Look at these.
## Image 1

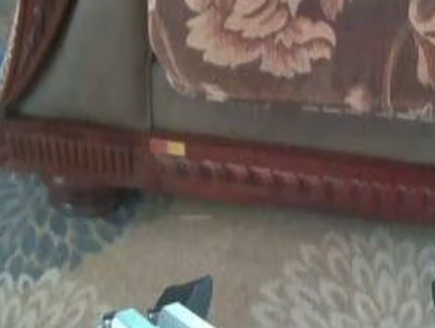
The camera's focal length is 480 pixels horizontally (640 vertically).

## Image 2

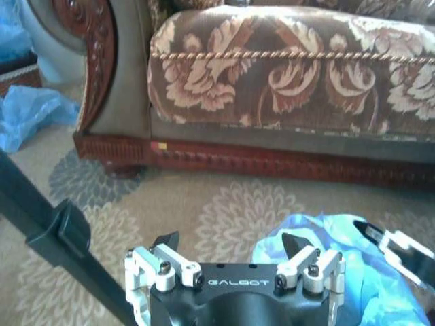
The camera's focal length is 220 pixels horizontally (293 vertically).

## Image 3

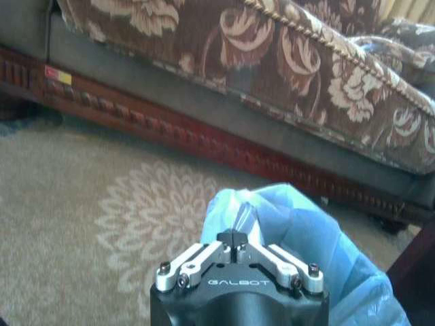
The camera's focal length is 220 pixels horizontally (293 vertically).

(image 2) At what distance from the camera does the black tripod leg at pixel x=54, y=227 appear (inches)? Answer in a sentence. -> The black tripod leg at pixel x=54, y=227 sits about 7.3 in away.
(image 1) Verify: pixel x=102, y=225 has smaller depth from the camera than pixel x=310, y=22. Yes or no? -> No
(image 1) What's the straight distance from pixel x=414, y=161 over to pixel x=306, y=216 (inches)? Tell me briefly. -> Roughly 9.3 in in a straight line.
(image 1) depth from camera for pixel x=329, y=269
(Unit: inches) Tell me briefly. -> 31.7 in.
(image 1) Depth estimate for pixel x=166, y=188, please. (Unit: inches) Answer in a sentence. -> That's 32.3 in.
